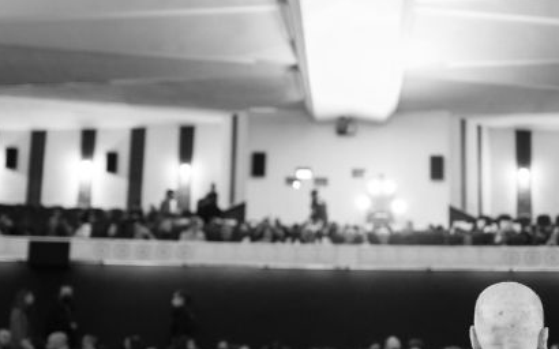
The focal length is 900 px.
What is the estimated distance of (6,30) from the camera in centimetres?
1733

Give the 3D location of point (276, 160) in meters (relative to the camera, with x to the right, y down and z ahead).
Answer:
(-0.07, -0.36, 23.56)

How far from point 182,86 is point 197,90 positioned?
0.41m

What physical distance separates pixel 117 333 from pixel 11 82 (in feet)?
21.0

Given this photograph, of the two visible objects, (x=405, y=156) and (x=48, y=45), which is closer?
(x=48, y=45)

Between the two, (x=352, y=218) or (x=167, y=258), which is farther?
(x=352, y=218)

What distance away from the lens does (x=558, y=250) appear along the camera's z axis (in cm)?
1581

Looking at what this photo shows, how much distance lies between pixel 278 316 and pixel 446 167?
26.5ft

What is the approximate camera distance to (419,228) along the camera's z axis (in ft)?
73.3

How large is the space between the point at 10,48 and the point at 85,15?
278 centimetres

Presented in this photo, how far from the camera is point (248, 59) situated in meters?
18.8

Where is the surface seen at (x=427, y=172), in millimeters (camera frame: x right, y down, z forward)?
(3780, -50, 22798)

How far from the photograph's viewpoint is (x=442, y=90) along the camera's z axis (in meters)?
21.1

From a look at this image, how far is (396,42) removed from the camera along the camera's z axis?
1637cm

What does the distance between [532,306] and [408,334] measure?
14313mm

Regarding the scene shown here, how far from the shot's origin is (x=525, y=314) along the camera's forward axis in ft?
7.58

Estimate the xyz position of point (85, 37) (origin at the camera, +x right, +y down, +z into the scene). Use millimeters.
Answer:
(-3681, -2596, 17538)

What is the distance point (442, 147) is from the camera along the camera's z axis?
2290 cm

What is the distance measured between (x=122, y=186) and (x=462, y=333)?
1170 cm

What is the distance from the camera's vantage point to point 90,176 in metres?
24.9

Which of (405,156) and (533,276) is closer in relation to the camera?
(533,276)
